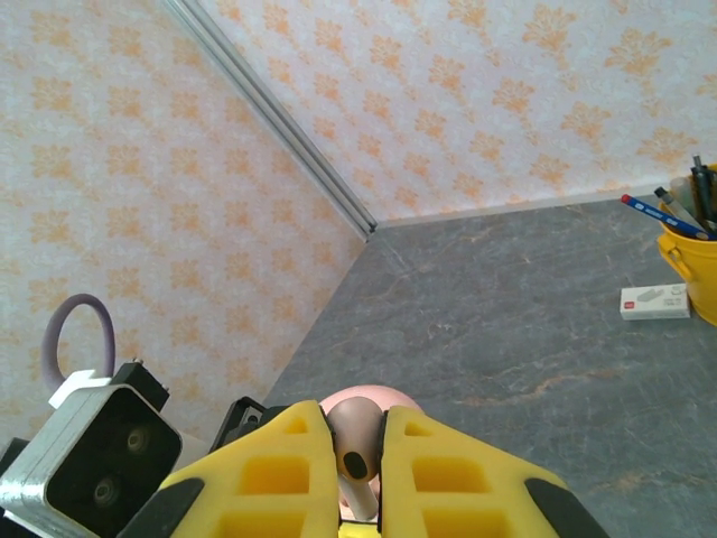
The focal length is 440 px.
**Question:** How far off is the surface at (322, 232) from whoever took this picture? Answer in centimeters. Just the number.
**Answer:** 91

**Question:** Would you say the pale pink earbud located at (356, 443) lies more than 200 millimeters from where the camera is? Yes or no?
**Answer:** No

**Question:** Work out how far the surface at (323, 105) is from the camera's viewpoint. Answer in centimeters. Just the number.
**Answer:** 77

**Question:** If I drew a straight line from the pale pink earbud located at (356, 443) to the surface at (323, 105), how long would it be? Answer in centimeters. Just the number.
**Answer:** 76

